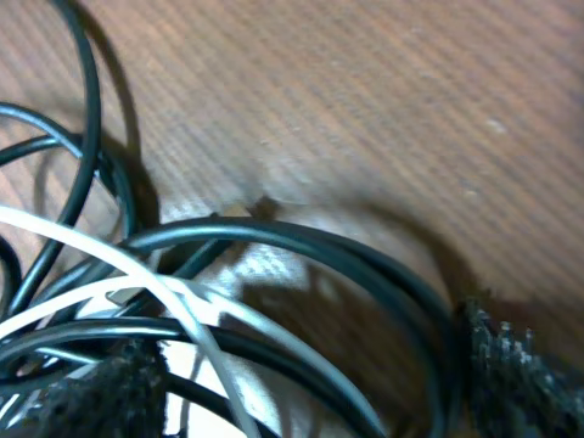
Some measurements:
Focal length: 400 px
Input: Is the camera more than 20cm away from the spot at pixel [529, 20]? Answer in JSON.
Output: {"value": false}
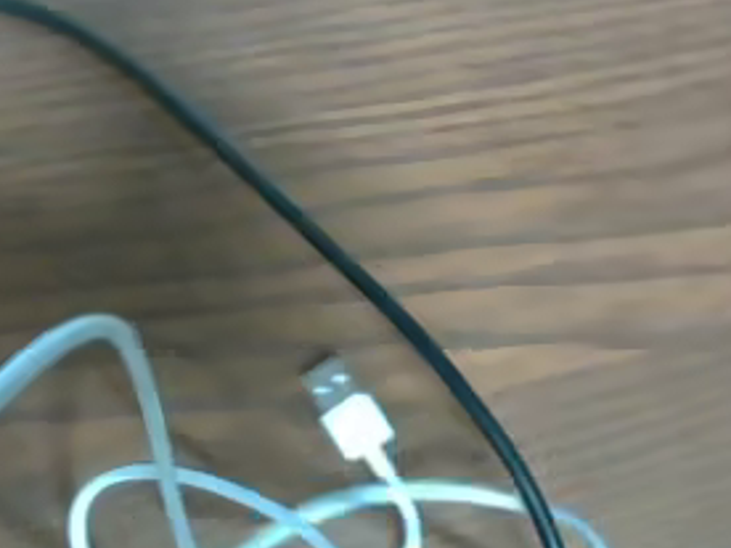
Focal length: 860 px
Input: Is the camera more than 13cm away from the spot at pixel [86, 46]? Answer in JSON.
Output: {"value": true}
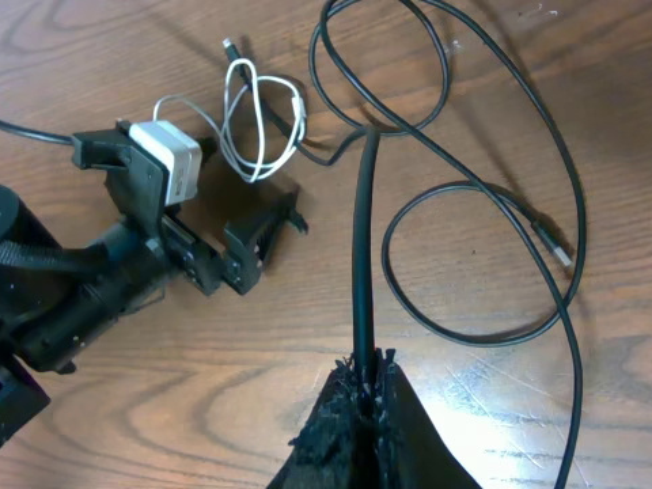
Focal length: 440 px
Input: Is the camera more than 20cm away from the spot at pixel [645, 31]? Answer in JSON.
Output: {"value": true}
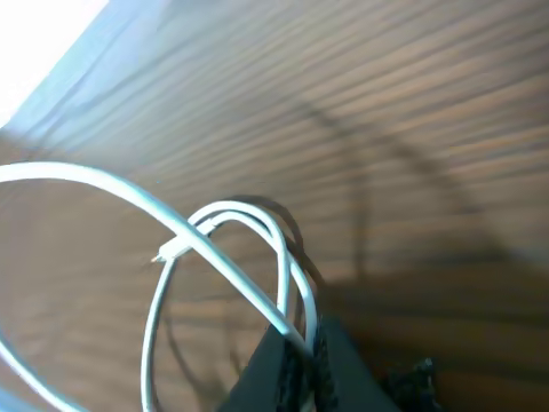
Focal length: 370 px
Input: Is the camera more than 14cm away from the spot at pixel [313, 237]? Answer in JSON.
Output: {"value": false}
